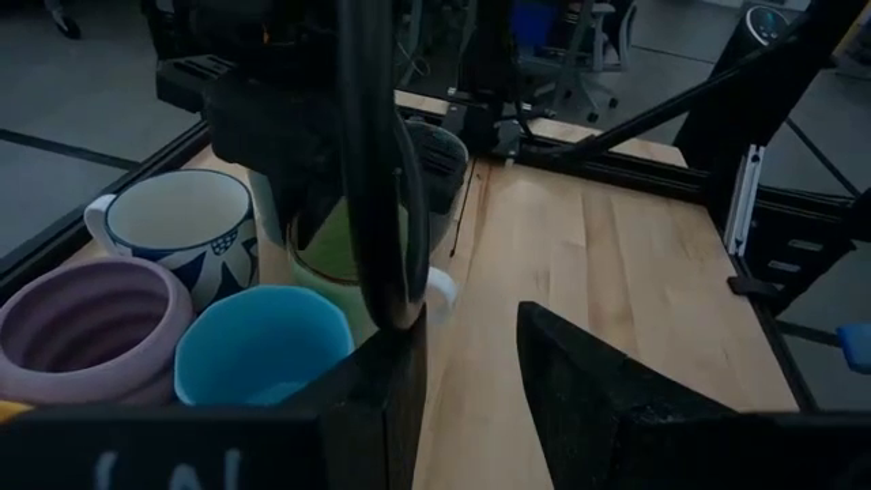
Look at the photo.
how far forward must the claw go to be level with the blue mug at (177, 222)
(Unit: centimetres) 16.2 centimetres
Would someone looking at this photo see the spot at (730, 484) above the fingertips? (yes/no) no
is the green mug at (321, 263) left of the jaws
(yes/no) yes
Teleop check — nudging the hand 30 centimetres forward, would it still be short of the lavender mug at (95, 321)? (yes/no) no
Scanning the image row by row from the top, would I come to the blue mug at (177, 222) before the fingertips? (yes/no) yes
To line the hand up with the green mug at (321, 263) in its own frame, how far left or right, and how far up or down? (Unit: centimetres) 8.6 centimetres to the left, 5.1 centimetres down
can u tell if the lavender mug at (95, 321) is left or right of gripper left
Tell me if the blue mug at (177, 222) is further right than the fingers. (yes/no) no
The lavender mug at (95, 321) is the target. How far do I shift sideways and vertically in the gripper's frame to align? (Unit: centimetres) 20.8 centimetres to the left, 6.9 centimetres down
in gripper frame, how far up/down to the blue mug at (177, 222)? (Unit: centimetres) 2.1 centimetres down
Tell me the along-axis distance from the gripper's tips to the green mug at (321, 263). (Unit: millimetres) 168 millimetres
